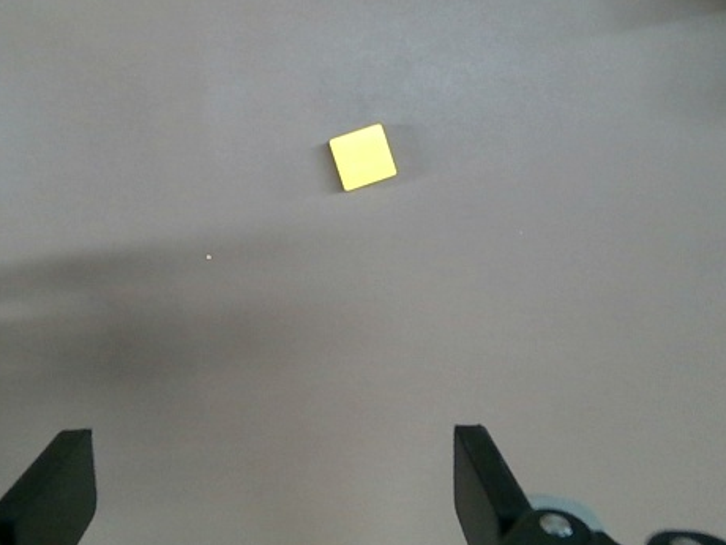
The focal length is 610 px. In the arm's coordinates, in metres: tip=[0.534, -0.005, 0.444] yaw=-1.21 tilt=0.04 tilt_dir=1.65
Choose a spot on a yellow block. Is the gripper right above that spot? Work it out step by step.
Yellow block: pixel (362, 158)
Spot straight below the gripper: (319, 229)
Gap right in the image: about 0.041 m
Gap up in the image: about 0.070 m
Image right, in the arm's axes = (cos(yaw), sin(yaw)) = (cos(-1.21), sin(-1.21)) = (0.353, -0.936)
Image up, in the arm's axes = (-sin(yaw), cos(yaw)) = (0.936, 0.353)
Move = gap right * image right + gap up * image up = 0.041 * (0.353, -0.936) + 0.070 * (0.936, 0.353) = (0.080, -0.014) m
Target = tip + move = (0.534, -0.005) + (0.080, -0.014) = (0.614, -0.019) m
Length of the move = sqrt(0.080^2 + (-0.014)^2) = 0.081 m
Lined up (within 0.02 m)? 0.081 >= 0.02, so no
